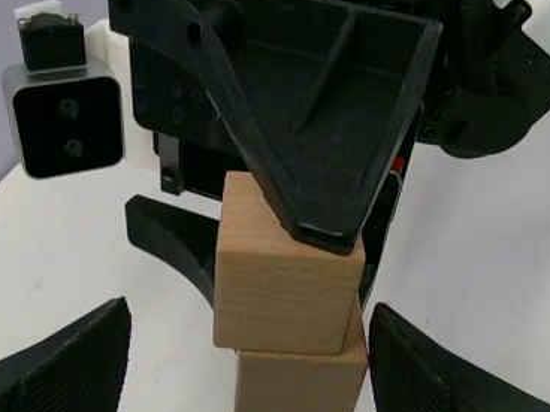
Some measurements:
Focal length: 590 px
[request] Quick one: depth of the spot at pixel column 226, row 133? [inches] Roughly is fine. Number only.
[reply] 8
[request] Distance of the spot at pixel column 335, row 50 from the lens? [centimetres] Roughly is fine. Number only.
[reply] 16
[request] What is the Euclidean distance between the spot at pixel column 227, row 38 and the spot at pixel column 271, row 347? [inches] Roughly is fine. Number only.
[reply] 3
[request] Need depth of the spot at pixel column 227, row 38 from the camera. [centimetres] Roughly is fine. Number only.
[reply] 17
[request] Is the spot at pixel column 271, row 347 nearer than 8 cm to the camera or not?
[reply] no
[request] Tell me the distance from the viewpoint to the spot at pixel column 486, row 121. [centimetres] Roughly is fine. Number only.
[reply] 28
